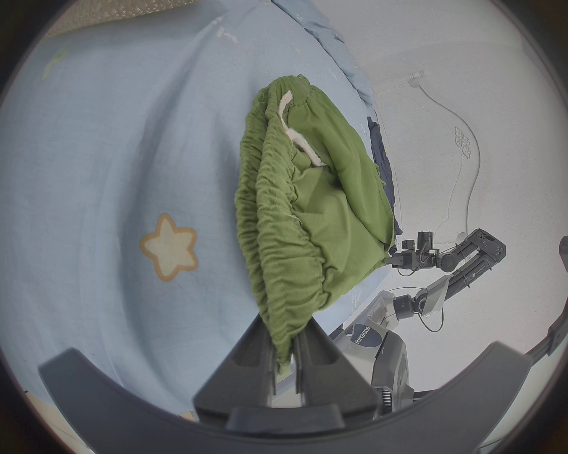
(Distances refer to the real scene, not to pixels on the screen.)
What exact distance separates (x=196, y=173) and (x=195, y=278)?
70mm

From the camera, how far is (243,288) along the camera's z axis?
112 millimetres

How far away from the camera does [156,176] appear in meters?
0.073

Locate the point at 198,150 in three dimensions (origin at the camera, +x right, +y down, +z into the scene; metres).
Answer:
(-0.060, -0.055, 0.094)

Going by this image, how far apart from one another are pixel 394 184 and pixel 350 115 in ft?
2.290

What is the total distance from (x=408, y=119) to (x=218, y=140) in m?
1.322

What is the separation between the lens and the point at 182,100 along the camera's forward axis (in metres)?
0.080

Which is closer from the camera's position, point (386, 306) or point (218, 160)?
point (218, 160)

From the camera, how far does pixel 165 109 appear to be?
7.2cm

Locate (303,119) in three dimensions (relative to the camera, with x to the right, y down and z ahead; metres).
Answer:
(0.019, -0.106, 0.131)

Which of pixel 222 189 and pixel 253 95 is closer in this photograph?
pixel 222 189

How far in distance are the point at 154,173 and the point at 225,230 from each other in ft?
0.196

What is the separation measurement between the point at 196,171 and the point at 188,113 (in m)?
0.048

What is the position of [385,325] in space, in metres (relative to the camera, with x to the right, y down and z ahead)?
(0.318, 0.309, 0.376)

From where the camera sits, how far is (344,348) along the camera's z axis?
207 mm

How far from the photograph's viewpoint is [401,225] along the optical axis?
80.9 cm

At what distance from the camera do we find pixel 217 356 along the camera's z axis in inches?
3.39

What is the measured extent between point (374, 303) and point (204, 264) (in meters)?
0.528

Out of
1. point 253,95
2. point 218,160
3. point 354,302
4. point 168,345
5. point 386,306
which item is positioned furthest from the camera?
point 386,306

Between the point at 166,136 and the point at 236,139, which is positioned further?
the point at 236,139

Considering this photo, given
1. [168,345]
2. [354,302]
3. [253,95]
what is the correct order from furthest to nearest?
1. [354,302]
2. [253,95]
3. [168,345]

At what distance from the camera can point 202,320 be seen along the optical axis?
0.087 m

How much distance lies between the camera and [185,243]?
3.36 inches
